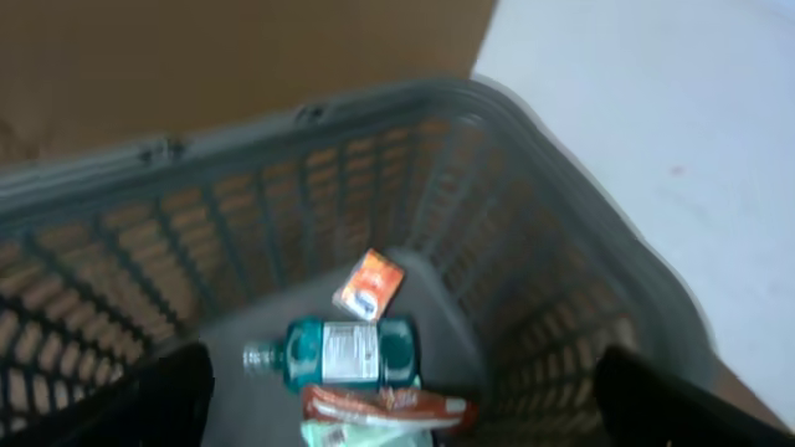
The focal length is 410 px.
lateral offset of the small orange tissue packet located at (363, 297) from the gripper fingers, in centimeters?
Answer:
4.2 centimeters to the left, roughly.
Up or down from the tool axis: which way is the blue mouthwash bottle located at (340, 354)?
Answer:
Move the gripper down.
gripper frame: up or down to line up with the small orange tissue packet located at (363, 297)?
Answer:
It's down in the gripper's frame.
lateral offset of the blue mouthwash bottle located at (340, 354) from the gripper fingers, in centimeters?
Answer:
6.1 centimeters to the left, roughly.
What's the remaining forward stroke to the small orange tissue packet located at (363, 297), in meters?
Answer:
0.305 meters or so.
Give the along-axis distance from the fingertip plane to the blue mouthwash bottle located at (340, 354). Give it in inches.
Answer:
9.5 inches from the fingertips.
